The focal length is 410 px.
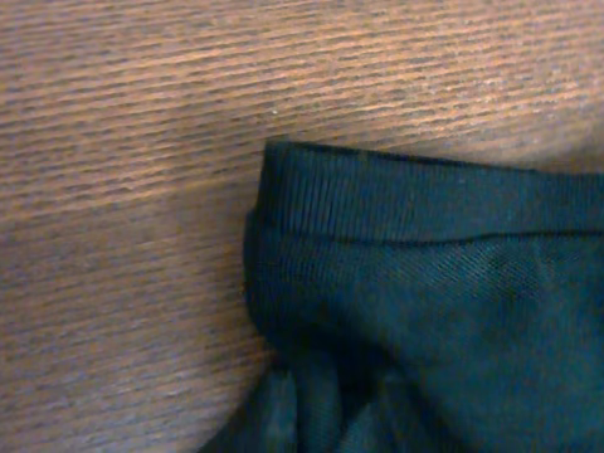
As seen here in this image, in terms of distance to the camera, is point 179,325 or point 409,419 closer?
point 409,419

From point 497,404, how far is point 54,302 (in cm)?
11.2

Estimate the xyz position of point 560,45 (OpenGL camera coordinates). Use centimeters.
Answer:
(7.4, 5.2, -11.0)

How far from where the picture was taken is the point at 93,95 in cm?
10.6

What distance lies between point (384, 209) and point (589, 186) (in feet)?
0.180

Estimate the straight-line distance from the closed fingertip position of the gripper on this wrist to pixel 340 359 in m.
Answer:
0.003

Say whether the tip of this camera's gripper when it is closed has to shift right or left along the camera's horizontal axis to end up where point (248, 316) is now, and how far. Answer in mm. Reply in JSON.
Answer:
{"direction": "left", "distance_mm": 21}

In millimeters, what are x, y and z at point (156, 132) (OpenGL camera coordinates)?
(-36, 23, -106)

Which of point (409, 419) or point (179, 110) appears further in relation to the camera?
point (179, 110)

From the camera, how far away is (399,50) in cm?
10.9

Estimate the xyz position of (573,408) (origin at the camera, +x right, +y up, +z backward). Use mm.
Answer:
(71, -48, -100)

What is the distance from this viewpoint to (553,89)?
0.110m

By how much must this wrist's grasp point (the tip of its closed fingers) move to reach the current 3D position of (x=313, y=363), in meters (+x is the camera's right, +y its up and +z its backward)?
(-0.005, 0.002, -0.001)

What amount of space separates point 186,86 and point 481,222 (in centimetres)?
8.1

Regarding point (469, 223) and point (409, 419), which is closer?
point (409, 419)

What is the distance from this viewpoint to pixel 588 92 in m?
0.110

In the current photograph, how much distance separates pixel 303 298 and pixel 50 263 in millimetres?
62

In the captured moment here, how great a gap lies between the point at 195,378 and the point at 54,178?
6.0 centimetres

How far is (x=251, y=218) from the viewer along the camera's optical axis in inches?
3.97

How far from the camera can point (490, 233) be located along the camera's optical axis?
9.8cm

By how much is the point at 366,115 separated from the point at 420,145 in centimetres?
1.7

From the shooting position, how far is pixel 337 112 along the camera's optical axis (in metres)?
0.107

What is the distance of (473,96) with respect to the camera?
0.357 feet

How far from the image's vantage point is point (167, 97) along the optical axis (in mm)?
106
